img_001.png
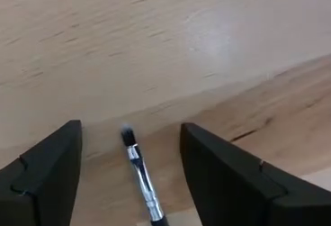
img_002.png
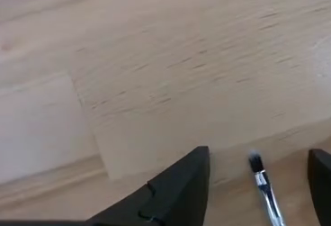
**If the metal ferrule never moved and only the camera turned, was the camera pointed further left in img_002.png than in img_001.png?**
yes

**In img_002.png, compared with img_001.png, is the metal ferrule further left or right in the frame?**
right

